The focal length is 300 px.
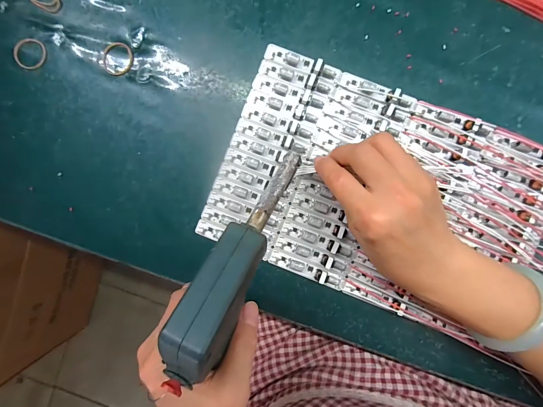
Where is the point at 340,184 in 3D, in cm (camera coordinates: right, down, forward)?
(5.1, -1.4, 22.7)

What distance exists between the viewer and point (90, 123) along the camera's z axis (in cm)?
29.3

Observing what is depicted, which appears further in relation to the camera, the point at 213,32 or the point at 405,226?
the point at 213,32

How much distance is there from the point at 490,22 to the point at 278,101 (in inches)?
8.17

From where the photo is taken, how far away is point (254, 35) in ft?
0.933

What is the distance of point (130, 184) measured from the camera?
0.297 metres

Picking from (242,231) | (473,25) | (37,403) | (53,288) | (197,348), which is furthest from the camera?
(37,403)

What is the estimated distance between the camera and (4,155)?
11.57 inches

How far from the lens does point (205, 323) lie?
15.5 centimetres

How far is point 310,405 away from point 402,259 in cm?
20.6

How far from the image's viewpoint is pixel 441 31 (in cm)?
28.2

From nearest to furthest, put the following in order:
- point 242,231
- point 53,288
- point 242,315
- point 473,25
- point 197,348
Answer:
point 197,348 < point 242,231 < point 242,315 < point 473,25 < point 53,288

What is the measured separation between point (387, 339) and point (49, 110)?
400 millimetres

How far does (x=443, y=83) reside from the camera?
0.284m

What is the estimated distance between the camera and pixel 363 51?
28.3 cm

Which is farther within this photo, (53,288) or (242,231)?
(53,288)

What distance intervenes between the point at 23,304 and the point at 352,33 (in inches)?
36.64

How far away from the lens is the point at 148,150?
11.57 inches

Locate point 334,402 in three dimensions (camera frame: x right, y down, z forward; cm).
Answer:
(6.6, 20.8, 32.5)

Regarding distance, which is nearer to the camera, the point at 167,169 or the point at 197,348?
the point at 197,348

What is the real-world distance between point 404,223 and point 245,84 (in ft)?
0.623

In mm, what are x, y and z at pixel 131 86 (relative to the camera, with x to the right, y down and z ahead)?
(-138, -115, 290)

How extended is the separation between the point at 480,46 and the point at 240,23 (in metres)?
0.226
